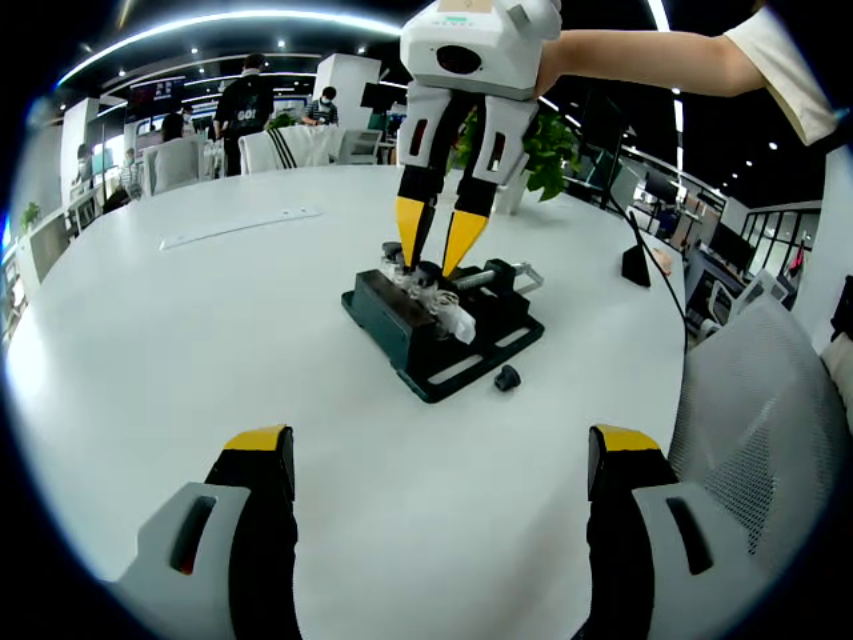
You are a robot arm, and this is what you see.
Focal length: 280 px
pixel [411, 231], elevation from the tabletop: 9 cm
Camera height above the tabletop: 16 cm
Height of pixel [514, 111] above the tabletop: 19 cm
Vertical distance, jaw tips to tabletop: 5 cm
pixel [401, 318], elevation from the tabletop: 4 cm
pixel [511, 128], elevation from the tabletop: 17 cm
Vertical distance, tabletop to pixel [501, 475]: 0 cm
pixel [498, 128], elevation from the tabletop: 17 cm
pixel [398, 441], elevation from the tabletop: 0 cm
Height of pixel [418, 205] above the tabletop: 11 cm
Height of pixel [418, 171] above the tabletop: 13 cm
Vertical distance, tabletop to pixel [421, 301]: 5 cm
